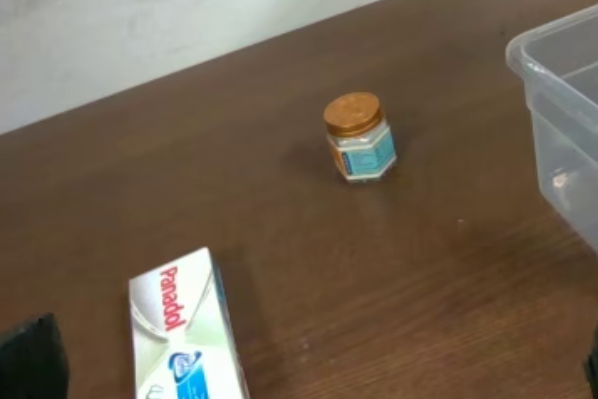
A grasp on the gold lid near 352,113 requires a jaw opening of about 0.04 m.
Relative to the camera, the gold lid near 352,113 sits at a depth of 0.37 m.
